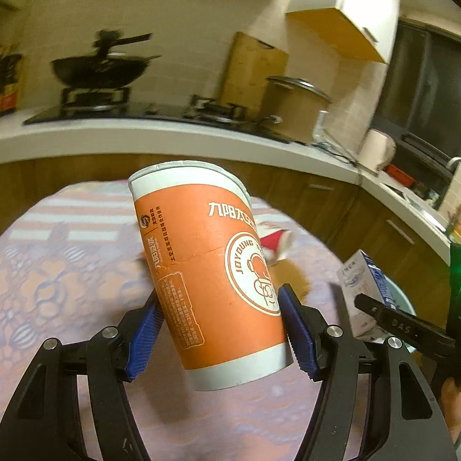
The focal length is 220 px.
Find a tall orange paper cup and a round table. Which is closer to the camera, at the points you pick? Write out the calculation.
Tall orange paper cup: pixel (210, 270), depth ≈ 8.8 cm
Round table: pixel (46, 270), depth ≈ 18.7 cm
Comparison: 8.8 < 18.7
Closer to the camera: tall orange paper cup
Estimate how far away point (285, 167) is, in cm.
55.1
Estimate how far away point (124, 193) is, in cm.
34.0
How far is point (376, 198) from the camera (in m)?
0.702
